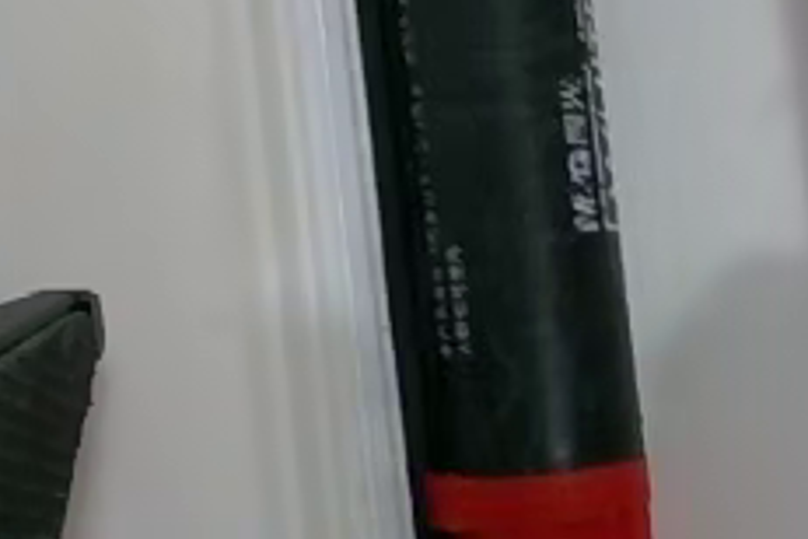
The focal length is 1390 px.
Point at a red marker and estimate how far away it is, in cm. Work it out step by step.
Position in the image: (491, 96)
Edges: (380, 148), (603, 121)
Apparent size = sqrt((603 - 380)^2 + (148 - 121)^2) = 225 px
Actual size: about 1.9 cm
Distance = focal length * actual size / apparent size = 1390 * 1.9 / 225 = 11.7 cm
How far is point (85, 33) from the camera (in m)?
0.107
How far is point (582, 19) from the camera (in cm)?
11.9
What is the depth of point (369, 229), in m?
0.121
